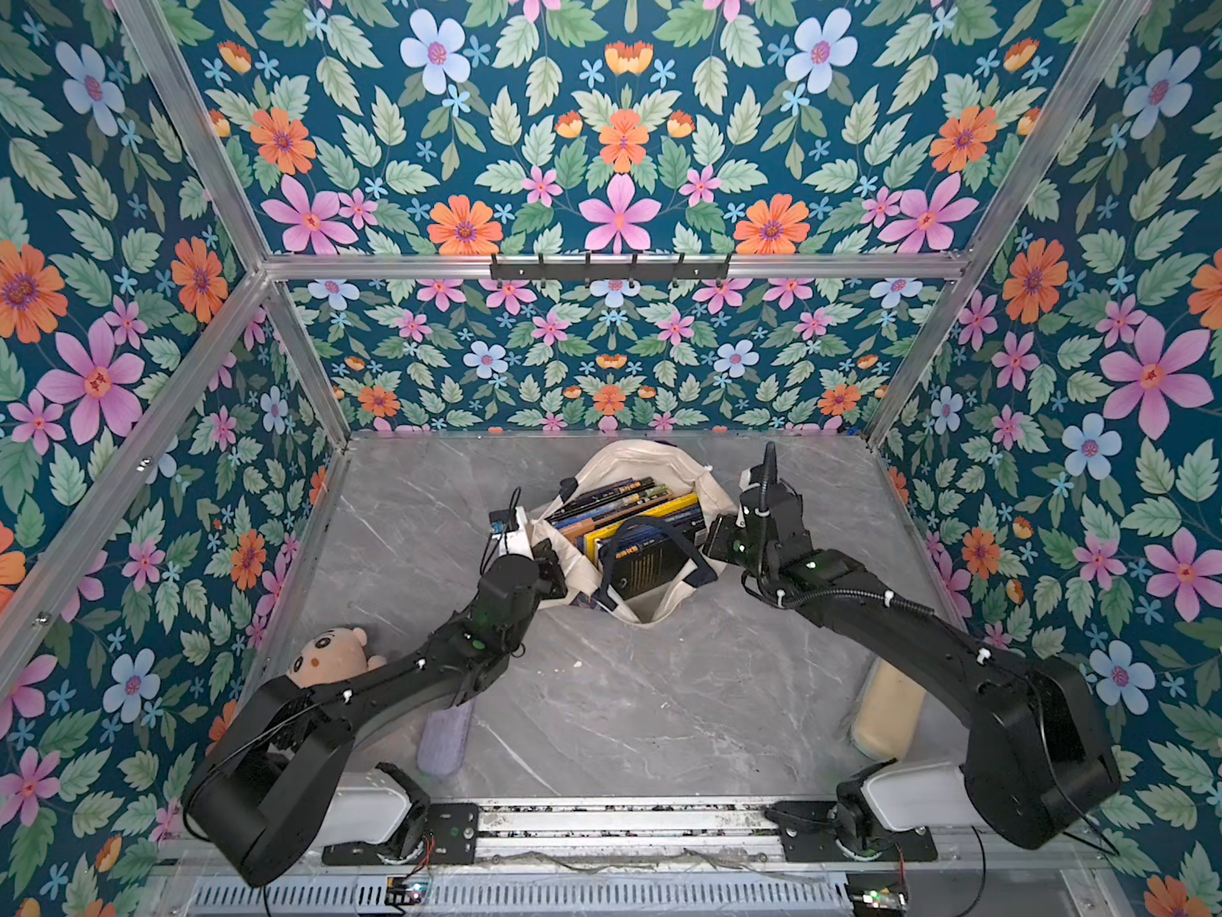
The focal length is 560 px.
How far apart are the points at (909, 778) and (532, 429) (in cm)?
90.8
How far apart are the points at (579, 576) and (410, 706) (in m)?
0.322
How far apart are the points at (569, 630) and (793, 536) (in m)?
0.433
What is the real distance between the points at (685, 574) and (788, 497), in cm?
22.5
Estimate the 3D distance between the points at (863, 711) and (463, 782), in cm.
59.6
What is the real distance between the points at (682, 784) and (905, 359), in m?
0.897
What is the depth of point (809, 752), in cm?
82.1
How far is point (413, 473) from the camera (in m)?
1.167
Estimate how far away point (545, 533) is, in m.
0.873
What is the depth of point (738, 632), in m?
0.940
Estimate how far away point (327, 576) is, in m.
1.009
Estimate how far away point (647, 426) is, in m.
1.259
